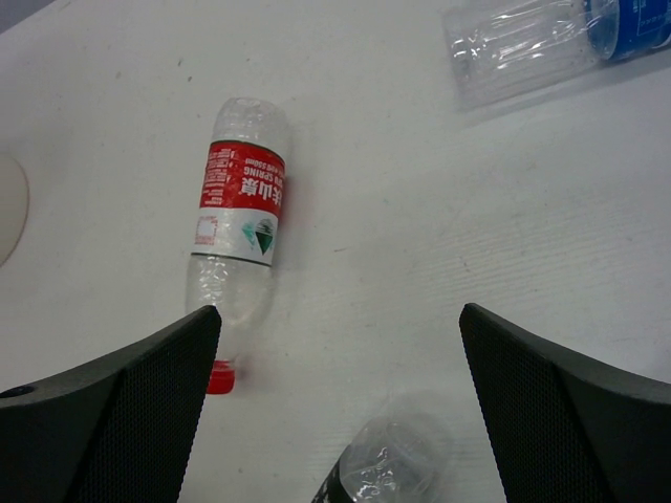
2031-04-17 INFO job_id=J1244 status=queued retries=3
(1) Which is further off, the red-labelled bottle near (239, 215) or the point at (197, 49)?
Solution: Looks like the point at (197, 49).
(2) How far from the camera would you say the point at (645, 225) is (cm)?
Solution: It's 25.2 centimeters away.
(3) How far are the point at (181, 84) and the point at (318, 178) from each other (cm)?
Solution: Roughly 20.0 centimeters in a straight line.
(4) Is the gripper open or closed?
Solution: The gripper is open, with its two fingers apart.
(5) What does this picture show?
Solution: Plastic bottles lie on a pale surface, seen between the two dark fingers of a gripper.
(6) what is distance between the point at (174, 34) and the red-labelled bottle near (239, 215)
I need it in cm.
Solution: That's roughly 27.2 centimeters.
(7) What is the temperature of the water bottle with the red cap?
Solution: Can't tell from the photo.
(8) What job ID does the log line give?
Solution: J1244
